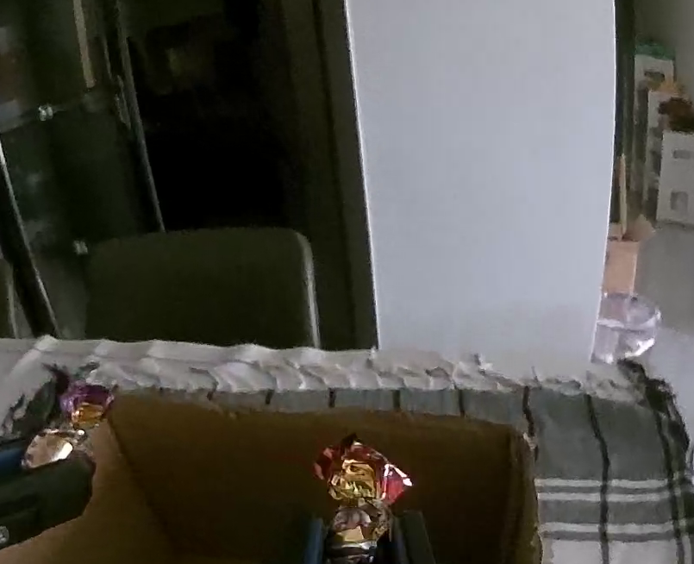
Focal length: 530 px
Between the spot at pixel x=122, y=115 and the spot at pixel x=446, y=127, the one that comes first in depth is the spot at pixel x=446, y=127.
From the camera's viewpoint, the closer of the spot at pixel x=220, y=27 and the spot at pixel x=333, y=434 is the spot at pixel x=333, y=434.
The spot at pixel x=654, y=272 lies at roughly 2.3 m from the camera.
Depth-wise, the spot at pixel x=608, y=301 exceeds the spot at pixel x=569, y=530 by 1.2 m.
